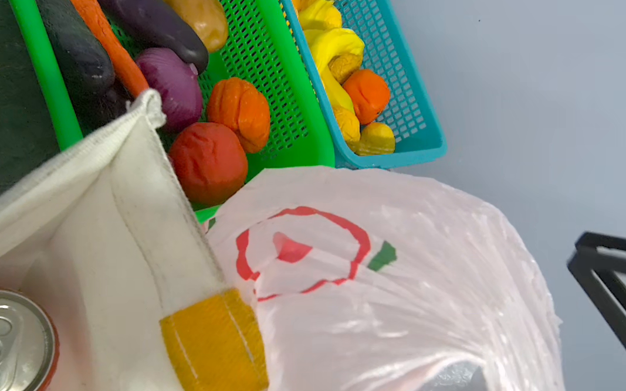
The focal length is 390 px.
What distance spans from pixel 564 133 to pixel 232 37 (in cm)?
48.1

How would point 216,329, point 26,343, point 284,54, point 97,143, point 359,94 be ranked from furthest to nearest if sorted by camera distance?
point 359,94 → point 284,54 → point 26,343 → point 216,329 → point 97,143

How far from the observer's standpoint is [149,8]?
0.388m

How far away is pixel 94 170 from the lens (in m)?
0.137

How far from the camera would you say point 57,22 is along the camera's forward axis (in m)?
0.288

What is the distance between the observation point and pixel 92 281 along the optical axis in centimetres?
16.7

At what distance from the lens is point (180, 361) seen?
14.5 cm

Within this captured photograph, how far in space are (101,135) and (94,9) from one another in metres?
0.295

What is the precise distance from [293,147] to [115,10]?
21.3cm

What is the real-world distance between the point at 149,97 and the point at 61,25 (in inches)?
8.57

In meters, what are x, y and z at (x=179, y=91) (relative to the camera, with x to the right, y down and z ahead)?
(-0.124, -0.088, 0.363)

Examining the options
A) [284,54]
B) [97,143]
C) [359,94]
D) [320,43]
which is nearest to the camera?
[97,143]

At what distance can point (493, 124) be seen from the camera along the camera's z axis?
0.660m

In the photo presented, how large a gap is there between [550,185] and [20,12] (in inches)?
26.10

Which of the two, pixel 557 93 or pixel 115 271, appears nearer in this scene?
pixel 115 271

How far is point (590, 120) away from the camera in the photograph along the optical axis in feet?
1.921

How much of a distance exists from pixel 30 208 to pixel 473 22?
27.07 inches

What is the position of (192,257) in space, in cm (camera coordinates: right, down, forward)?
(-4.5, 2.2, 14.0)

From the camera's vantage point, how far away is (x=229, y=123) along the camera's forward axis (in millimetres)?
397

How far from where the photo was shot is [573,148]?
600mm

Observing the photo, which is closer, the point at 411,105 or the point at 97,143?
the point at 97,143

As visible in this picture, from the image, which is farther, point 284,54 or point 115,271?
point 284,54

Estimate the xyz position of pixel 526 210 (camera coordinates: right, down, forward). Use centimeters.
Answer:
(32.9, 2.5, 64.4)
